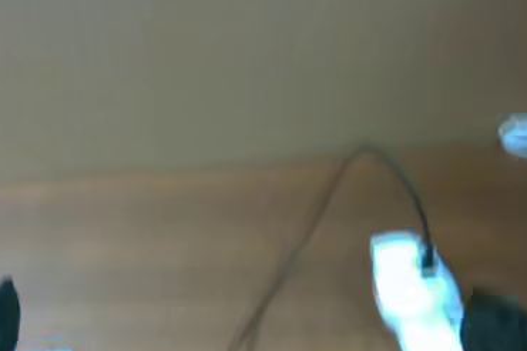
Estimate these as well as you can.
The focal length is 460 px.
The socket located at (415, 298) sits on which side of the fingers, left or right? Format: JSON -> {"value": "right"}
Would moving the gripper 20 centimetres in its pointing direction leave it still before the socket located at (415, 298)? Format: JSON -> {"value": true}
